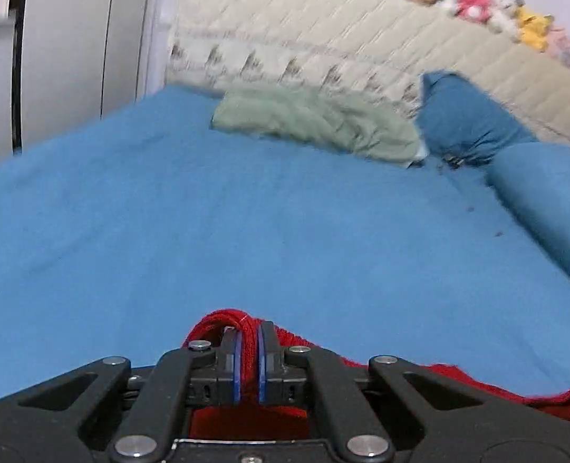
What distance is the spot at pixel (453, 230) from the camera at? (Unit: inches)
=> approx. 32.1 inches
What distance separates the quilted headboard @ (361, 36) from the wardrobe @ (82, 10)? (Unit: inches)
=> approx. 43.7 inches
Less than 40 inches from the camera: is that where the blue bed sheet @ (203, 221) is? (yes/no)
=> yes
Which is further into the scene, the wardrobe @ (82, 10) or the blue pillow @ (467, 121)?
=> the blue pillow
Say the depth of the spot at pixel (47, 388). (Unit: inches)
=> approx. 2.9 inches
Is it the folded green cloth @ (314, 123) or the quilted headboard @ (361, 36) that's closer to the camera?
=> the folded green cloth
Need the closer of the spot at pixel (535, 375) and the spot at pixel (363, 374) to the camera.
=> the spot at pixel (363, 374)
What's the distance from my viewpoint to the spot at pixel (542, 387)? (Unit: inches)
=> approx. 16.0 inches
